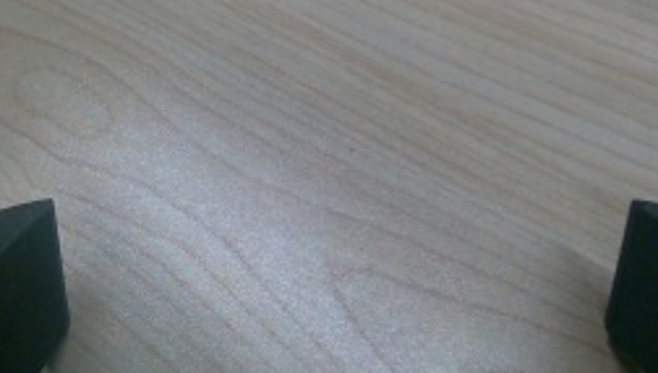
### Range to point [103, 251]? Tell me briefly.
About 12.7cm from the camera.

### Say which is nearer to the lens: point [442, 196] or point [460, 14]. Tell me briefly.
Looks like point [442, 196].

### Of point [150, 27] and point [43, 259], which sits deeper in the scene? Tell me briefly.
Point [150, 27] is further away.

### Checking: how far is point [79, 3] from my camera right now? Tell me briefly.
The depth is 15.6cm.

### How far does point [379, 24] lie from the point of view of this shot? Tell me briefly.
Around 15.7cm.

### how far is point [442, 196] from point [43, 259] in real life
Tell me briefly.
The distance is about 8.9cm.

